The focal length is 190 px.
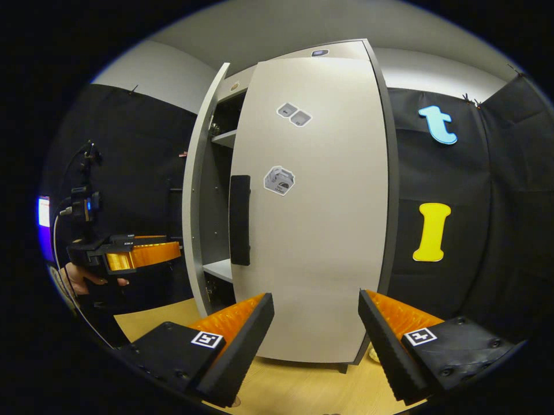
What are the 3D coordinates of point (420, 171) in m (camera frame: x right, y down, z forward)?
(0.634, -0.195, 0.627)

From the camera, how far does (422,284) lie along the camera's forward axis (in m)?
0.598

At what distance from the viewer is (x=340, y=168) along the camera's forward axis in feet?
0.741

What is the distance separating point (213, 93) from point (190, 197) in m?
0.405

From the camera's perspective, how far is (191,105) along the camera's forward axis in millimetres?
1213

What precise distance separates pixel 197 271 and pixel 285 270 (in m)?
0.373

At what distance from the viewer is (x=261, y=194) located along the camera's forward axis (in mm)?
256

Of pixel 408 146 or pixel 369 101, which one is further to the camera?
pixel 408 146

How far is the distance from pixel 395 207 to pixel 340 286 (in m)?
0.150

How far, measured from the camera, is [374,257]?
0.214 metres

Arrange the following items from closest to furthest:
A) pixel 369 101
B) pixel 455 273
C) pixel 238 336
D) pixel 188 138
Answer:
pixel 238 336, pixel 369 101, pixel 455 273, pixel 188 138

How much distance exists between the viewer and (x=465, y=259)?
0.477m

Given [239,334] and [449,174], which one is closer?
[239,334]

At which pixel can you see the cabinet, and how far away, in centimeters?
(219, 173), 57.7 centimeters

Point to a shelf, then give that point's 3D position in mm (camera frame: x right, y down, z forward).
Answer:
[220,268], at (-180, 207, 515)

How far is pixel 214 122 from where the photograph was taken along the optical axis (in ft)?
1.706

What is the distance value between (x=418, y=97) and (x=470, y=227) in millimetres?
835

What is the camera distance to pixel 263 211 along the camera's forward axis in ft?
0.843

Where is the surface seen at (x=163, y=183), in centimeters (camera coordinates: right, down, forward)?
(-77.0, -18.1, 105.3)
